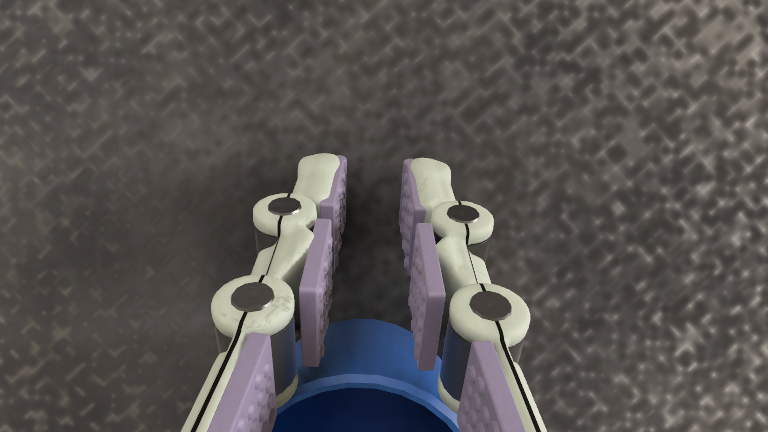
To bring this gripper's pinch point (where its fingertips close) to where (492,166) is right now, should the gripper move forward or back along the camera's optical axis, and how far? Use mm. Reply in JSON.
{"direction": "forward", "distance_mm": 21}

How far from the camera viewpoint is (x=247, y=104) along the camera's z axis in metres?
0.16

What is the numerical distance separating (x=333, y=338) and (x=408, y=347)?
0.02 m

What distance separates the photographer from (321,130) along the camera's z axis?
0.523ft

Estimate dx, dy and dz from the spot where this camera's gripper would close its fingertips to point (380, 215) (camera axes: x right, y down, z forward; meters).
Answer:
(0.002, -0.002, 0.021)

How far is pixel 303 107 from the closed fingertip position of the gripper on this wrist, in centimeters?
4.6

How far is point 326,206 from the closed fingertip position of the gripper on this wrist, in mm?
18

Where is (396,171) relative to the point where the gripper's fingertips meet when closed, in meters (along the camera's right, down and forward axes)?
(0.007, -0.016, 0.021)

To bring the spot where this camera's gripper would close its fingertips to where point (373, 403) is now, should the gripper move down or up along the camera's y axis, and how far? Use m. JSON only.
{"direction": "down", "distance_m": 0.057}

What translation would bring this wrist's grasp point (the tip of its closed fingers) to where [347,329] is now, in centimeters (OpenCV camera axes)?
(-0.8, 3.1, 1.0)

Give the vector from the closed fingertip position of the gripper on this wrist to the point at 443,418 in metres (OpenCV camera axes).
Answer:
(0.016, 0.042, -0.027)

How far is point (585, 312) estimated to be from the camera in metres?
0.16

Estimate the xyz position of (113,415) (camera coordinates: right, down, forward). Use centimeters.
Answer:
(-8.5, 6.3, 16.2)

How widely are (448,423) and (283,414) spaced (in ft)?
0.22

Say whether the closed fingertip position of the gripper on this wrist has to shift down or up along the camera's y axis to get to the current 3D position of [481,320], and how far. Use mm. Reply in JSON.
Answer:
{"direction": "down", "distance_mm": 17}

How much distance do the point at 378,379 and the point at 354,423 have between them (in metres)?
0.06

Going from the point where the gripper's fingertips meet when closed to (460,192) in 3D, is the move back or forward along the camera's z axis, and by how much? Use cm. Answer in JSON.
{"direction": "forward", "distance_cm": 2.1}

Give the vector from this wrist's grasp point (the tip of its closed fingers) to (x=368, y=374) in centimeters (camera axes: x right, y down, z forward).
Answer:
(0.0, 3.3, -2.8)

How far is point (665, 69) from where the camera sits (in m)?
0.16

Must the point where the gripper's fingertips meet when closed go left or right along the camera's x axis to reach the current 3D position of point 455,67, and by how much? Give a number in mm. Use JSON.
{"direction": "right", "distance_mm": 25}
